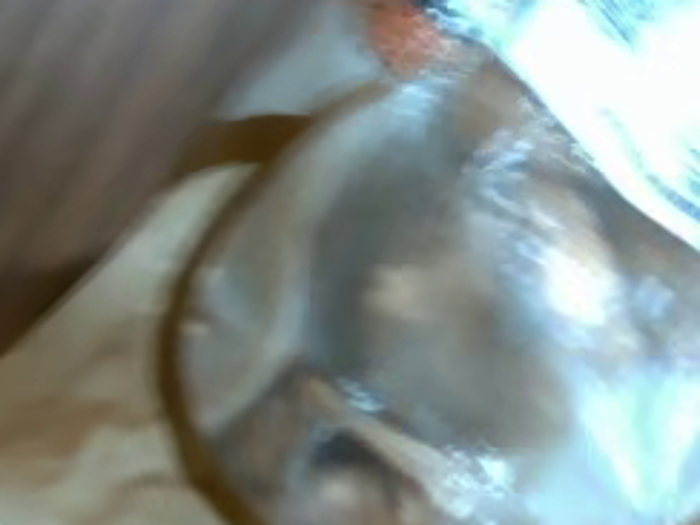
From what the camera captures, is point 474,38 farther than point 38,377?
No

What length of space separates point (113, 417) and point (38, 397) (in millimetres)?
14

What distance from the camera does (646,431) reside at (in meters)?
0.15

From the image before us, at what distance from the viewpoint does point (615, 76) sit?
138 mm

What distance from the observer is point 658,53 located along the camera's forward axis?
138mm

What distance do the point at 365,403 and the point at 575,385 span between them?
34 millimetres

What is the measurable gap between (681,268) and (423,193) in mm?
43

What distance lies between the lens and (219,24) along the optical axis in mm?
163

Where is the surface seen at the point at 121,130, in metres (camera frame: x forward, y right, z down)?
(0.163, -0.040, -0.023)

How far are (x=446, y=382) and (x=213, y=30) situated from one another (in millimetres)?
72

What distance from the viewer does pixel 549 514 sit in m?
0.15

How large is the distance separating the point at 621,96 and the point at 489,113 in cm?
1.9

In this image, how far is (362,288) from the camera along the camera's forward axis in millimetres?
151

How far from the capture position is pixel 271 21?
6.45 inches

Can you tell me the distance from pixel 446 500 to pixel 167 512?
4.6cm

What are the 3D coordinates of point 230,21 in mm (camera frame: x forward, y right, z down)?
(163, -21, -41)

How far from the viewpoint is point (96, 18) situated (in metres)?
0.16

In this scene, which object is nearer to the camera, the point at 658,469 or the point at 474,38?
the point at 474,38

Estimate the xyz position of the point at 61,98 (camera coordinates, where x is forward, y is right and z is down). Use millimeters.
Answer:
(161, -50, -28)

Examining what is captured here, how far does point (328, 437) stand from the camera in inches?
5.98

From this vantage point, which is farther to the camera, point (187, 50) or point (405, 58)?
point (187, 50)
